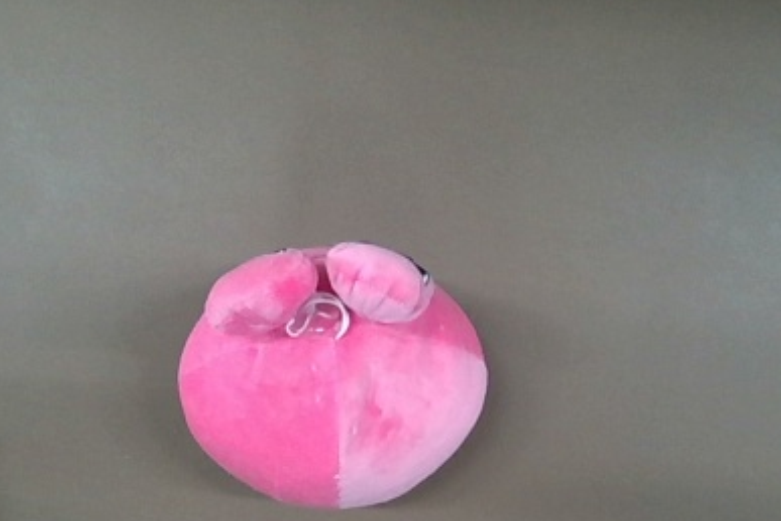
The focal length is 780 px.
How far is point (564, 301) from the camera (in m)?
0.549
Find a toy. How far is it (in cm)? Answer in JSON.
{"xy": [331, 378], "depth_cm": 41.7}
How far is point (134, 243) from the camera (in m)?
0.550
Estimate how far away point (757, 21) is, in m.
0.528
